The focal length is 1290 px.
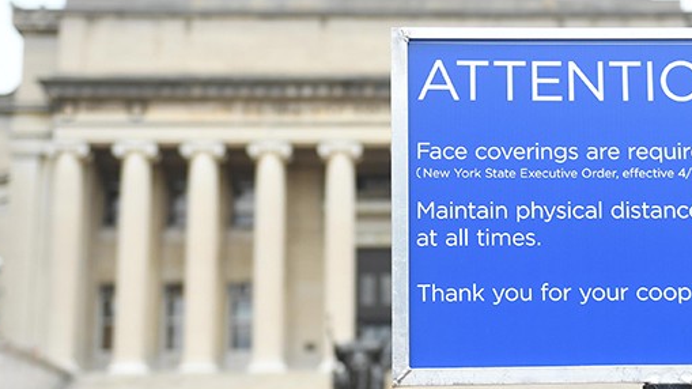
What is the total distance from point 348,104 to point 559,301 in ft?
136

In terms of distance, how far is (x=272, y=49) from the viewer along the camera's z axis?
4730cm

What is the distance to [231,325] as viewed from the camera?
48.4 m

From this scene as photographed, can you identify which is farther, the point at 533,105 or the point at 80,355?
the point at 80,355

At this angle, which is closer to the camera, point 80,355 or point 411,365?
point 411,365

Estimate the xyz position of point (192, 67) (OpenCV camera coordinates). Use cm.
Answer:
(-553, -460, 4723)

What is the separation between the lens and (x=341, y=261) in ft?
147

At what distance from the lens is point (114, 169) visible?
49.4 metres

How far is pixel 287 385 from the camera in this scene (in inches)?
1617

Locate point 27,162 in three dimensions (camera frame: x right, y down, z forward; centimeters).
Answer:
(-1139, -115, 4745)

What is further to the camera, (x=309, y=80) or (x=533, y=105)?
(x=309, y=80)

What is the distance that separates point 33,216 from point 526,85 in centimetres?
4440

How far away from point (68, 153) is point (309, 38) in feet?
30.9

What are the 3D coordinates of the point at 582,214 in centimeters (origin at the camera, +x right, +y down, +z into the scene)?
(80, 7, 434)

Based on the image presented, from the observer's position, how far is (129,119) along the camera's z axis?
151ft

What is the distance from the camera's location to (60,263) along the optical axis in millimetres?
45399

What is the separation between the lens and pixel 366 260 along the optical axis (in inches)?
1881

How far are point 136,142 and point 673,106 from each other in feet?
139

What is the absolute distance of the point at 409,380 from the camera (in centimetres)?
425

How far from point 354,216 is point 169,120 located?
7307mm

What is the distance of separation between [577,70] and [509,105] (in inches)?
10.4
